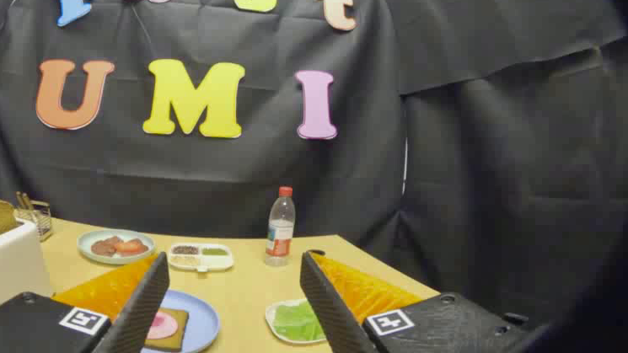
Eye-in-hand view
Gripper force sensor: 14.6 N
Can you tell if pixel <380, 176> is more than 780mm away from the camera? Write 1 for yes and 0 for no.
1
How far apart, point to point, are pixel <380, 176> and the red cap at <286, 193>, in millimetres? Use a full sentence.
distance from pixel <380, 176> to the red cap at <286, 193> is roughly 602mm
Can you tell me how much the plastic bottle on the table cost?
I can't tell what the bottle cost from a photo.
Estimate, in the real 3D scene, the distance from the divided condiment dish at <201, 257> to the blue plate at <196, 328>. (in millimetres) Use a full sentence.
The distance from the divided condiment dish at <201, 257> to the blue plate at <196, 328> is 317mm.
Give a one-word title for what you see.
Food
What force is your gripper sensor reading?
My gripper force sensor reads 14.6 N.
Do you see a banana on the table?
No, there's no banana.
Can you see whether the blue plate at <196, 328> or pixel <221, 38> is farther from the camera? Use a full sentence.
Depth comparison of the blue plate at <196, 328> and pixel <221, 38>: the farther is pixel <221, 38>.
